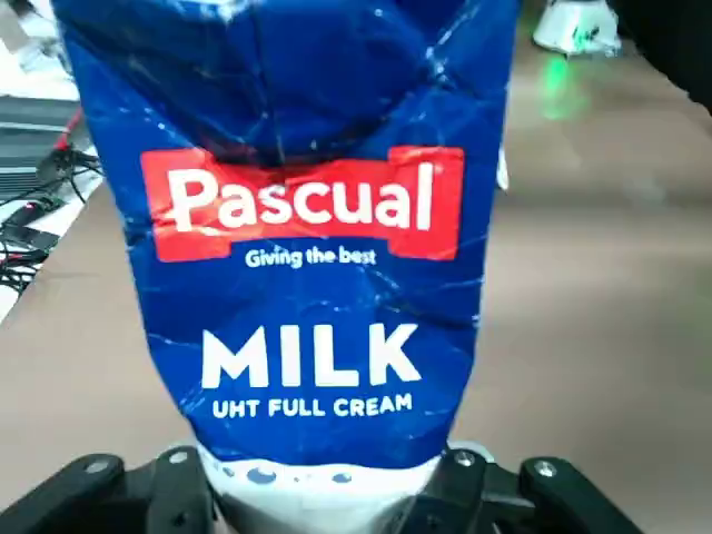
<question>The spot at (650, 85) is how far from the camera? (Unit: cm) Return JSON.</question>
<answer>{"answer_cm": 97.7}</answer>
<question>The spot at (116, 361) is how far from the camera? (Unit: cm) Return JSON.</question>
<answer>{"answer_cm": 51.2}</answer>
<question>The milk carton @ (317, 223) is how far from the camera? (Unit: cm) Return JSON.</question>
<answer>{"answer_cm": 6.9}</answer>
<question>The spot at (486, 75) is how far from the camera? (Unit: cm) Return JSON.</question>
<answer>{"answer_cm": 6.4}</answer>
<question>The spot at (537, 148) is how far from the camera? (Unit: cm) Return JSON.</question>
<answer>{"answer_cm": 80.8}</answer>
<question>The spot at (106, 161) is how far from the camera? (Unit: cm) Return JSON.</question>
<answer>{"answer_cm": 6.6}</answer>
